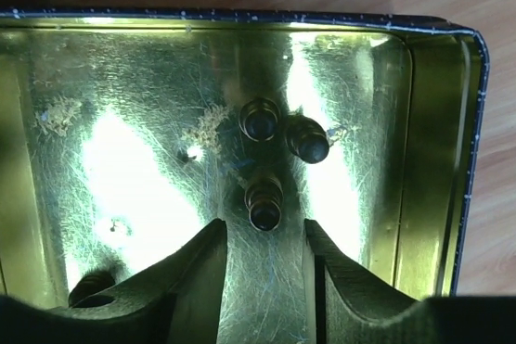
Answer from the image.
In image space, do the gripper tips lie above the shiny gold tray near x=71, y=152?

no

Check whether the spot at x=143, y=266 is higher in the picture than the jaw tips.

no

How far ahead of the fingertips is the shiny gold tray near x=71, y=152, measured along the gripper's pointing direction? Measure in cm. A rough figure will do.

3

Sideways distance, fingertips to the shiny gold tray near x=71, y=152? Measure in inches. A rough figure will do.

left: 3

